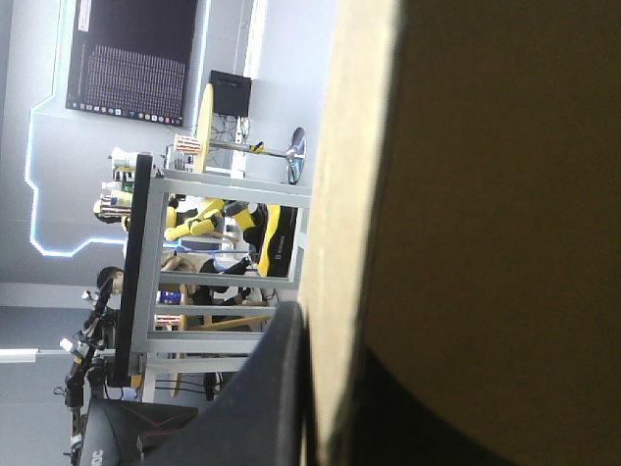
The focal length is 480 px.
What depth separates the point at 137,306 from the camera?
1760mm

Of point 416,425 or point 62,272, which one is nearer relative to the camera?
point 416,425

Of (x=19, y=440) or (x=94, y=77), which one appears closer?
(x=19, y=440)

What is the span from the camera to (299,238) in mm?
3137

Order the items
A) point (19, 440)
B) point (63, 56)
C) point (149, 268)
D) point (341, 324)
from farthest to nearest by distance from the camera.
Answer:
point (63, 56), point (19, 440), point (149, 268), point (341, 324)

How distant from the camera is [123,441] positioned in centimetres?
156.4

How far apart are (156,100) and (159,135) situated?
42.2 centimetres

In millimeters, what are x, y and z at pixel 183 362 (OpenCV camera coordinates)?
(-508, 519, 1980)

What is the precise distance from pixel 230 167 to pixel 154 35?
69.37 inches

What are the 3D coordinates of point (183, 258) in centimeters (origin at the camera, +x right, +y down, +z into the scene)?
(-114.2, 22.9, 439.1)

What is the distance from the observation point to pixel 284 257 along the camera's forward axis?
347.0cm

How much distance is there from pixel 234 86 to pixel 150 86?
1.01 meters

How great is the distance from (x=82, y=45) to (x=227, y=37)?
1636 millimetres

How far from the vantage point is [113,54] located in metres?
5.55

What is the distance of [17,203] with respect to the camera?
560.7cm

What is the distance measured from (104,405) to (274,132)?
3.06 metres

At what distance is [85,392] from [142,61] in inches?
184.43

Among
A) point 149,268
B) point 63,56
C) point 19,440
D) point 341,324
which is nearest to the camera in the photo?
point 341,324

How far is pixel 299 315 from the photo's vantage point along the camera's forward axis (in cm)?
10.9

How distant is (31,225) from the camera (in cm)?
570.3

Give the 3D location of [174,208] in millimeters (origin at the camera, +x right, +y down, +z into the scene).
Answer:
(-996, -180, 3536)

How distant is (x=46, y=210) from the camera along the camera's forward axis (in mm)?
5721

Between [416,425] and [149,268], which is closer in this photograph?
[416,425]
